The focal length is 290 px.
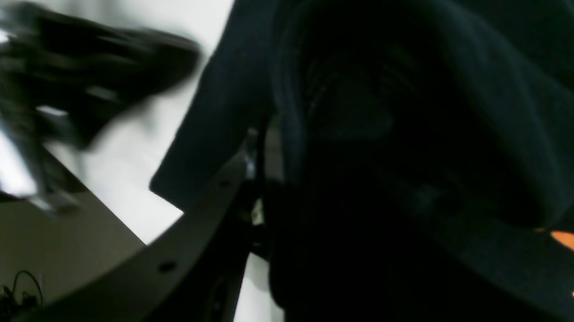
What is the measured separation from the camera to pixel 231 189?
8.2 centimetres

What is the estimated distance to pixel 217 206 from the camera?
7.5 cm

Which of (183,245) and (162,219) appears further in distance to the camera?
(162,219)

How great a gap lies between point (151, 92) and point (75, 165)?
4.54 inches

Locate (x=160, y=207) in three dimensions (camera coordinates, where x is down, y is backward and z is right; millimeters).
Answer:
(36, -230, -99)

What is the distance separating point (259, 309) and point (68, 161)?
8.53 inches

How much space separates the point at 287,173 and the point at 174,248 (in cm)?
4.3

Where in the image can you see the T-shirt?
(431, 107)

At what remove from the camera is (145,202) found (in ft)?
0.77

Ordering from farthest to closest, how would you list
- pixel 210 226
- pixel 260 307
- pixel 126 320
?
1. pixel 260 307
2. pixel 210 226
3. pixel 126 320

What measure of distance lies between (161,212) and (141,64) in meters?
0.11

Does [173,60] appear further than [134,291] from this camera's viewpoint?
Yes

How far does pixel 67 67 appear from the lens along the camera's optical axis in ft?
0.69

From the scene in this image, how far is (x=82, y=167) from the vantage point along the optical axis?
26.1 cm

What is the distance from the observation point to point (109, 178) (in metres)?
0.25

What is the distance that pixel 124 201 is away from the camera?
0.24 meters

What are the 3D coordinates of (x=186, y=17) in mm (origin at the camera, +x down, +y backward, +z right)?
(-101, -207, -70)

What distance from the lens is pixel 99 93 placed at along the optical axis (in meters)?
0.22
